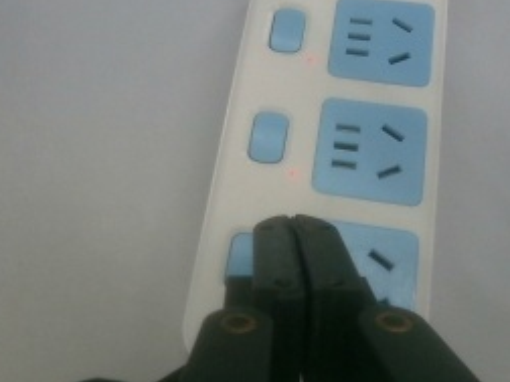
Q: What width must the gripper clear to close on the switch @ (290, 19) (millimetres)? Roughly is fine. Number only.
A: 12
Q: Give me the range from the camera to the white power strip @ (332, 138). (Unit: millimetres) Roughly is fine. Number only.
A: 144
